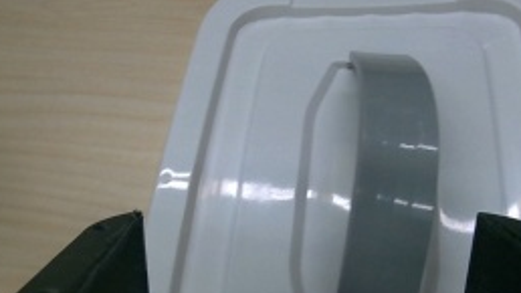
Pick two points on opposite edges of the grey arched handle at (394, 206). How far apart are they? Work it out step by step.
Actual size ~ 2.4 cm
Edge pixels: (353, 204), (435, 209)
Size in pixels = sqrt((435 - 353)**2 + (209 - 204)**2) = 82 px
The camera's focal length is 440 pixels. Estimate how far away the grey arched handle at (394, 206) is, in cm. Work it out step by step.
Distance = focal length * actual size / size in pixels = 440 * 2.4 / 82 = 12.9 cm
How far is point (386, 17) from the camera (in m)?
0.212
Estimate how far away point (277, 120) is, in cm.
20.0
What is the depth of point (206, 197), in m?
0.192
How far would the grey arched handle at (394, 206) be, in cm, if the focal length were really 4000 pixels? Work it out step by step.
Distance = focal length * actual size / size in pixels = 4000 * 2.4 / 82 = 117.1 cm
